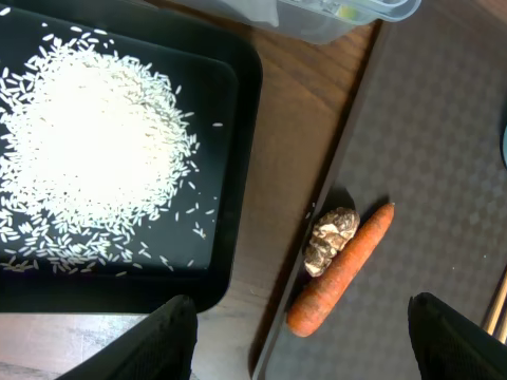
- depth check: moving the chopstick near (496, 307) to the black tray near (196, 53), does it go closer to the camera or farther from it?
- Closer.
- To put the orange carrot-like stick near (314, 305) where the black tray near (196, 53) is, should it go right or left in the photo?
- Left.
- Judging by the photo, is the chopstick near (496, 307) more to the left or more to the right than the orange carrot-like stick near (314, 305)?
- Right.
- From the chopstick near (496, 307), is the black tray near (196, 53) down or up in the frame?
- Up.
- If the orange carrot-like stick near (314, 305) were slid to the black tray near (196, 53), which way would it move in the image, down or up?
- Up.
